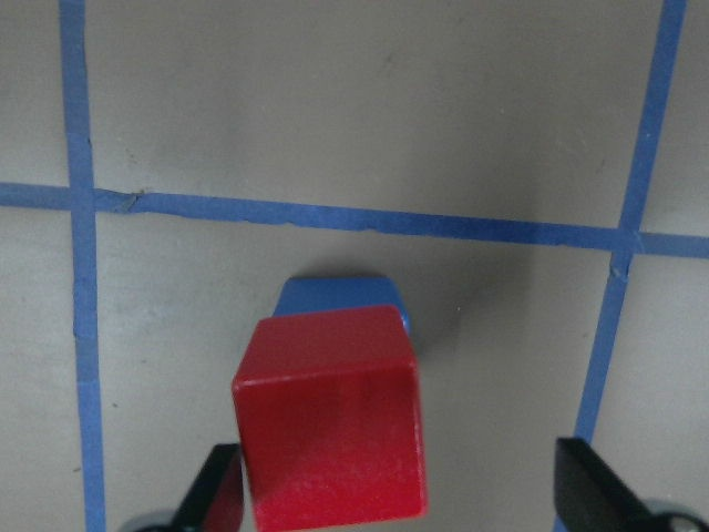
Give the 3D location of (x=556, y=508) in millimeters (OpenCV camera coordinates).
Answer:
(56, 68, 145)

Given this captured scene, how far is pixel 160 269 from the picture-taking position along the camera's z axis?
22.5 cm

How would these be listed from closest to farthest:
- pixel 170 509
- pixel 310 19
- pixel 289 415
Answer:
pixel 289 415 → pixel 310 19 → pixel 170 509

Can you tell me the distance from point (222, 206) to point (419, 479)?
13.8cm

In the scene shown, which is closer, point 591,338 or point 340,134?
point 340,134

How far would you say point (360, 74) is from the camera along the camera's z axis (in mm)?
209

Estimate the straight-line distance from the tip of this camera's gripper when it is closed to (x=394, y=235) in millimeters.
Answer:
97

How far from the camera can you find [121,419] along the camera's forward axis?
0.795ft

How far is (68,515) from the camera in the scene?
0.254 meters

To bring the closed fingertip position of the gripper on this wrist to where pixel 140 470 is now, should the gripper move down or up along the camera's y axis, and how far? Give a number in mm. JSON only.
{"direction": "down", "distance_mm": 42}

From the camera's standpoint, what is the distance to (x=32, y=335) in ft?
0.756

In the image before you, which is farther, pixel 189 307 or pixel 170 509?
pixel 170 509

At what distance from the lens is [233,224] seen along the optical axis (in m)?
0.222

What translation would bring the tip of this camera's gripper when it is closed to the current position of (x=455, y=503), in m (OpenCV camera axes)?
(0.039, 0.063, 0.101)

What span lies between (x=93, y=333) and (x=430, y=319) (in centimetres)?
15.2

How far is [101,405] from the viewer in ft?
0.788

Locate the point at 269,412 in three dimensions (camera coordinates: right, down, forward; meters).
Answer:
(-0.022, 0.037, 0.131)

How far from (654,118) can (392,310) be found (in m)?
0.149

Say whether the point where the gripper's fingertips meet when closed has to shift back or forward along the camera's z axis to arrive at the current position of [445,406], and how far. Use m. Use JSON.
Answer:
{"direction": "forward", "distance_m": 0.087}

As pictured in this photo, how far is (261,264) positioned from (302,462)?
0.361ft

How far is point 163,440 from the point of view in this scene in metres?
0.246

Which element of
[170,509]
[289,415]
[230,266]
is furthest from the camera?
[170,509]

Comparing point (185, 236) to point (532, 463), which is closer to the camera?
point (185, 236)

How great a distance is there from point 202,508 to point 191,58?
0.167 meters

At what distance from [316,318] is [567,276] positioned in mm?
130

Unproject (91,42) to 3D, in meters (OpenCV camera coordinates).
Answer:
(-0.104, -0.088, 0.202)

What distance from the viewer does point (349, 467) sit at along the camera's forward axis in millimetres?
135
